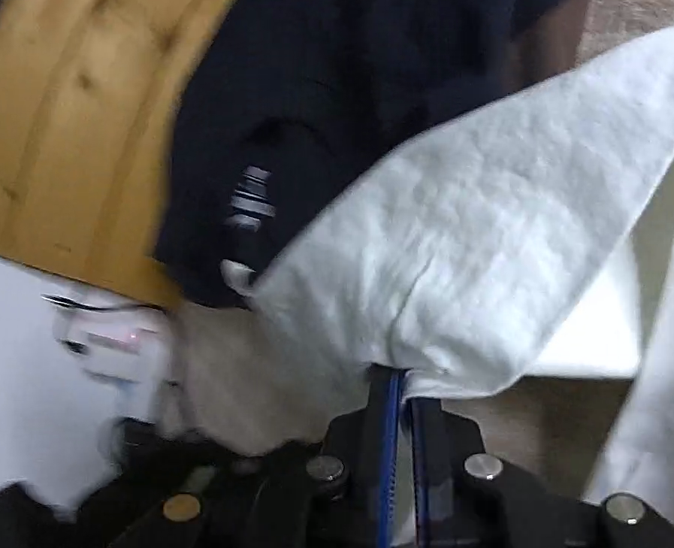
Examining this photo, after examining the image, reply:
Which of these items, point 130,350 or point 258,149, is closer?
point 258,149

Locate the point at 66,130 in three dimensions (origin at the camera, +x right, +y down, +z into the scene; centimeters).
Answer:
(-23.8, -11.9, 33.6)

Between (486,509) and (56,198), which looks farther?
(56,198)

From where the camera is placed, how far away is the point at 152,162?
0.371 m

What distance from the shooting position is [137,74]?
34.4 cm

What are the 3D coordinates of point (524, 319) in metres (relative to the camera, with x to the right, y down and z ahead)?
(0.039, 0.010, 0.092)

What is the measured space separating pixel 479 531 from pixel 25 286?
18.30 inches

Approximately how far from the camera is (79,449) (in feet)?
1.388

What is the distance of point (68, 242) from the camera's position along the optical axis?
36.9cm

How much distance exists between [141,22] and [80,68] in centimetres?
6.5

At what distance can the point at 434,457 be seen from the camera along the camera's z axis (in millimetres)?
80

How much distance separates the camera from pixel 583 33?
16.8cm

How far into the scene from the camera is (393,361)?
112 millimetres

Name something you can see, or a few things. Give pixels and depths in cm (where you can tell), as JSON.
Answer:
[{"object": "wooden panel", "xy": [95, 71], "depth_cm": 32.9}, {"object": "white sleeve", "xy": [478, 221]}]

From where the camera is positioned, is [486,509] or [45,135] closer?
[486,509]

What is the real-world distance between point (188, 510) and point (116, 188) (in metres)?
0.363

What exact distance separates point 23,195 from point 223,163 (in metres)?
0.268

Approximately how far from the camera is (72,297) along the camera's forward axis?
15.71 inches
